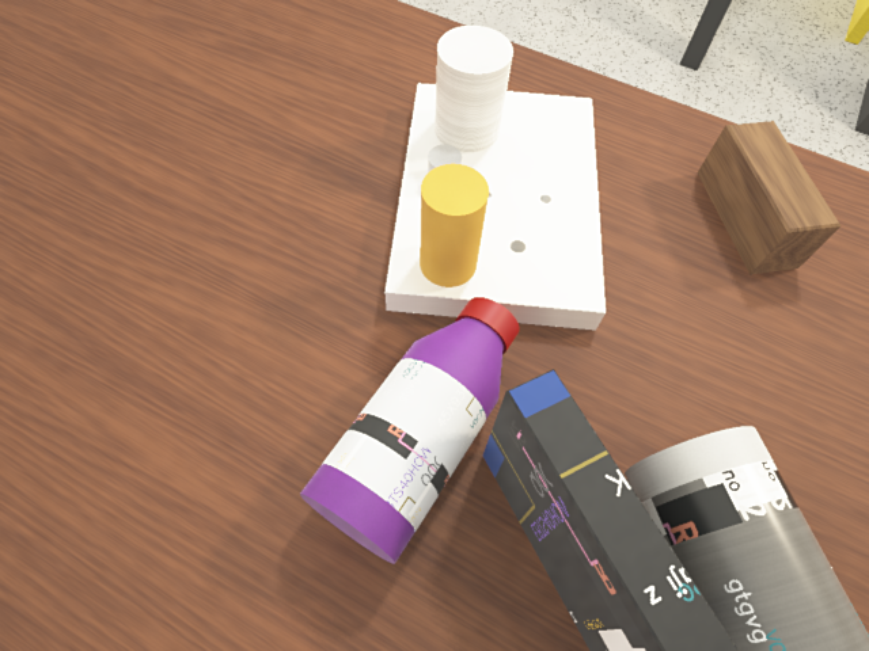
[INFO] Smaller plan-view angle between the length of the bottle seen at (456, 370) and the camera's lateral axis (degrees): 57
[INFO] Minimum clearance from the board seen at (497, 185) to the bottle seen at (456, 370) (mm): 6
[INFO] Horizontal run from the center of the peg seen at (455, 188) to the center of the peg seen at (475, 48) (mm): 106
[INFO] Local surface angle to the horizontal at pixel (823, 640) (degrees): 1
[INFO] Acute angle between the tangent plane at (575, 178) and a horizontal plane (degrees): 0
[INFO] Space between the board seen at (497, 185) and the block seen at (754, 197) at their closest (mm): 73
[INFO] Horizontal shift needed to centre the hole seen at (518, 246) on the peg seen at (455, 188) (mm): 41
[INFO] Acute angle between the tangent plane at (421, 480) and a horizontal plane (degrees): 46
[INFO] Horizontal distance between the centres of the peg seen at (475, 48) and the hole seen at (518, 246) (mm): 96
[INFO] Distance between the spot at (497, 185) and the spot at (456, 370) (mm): 142
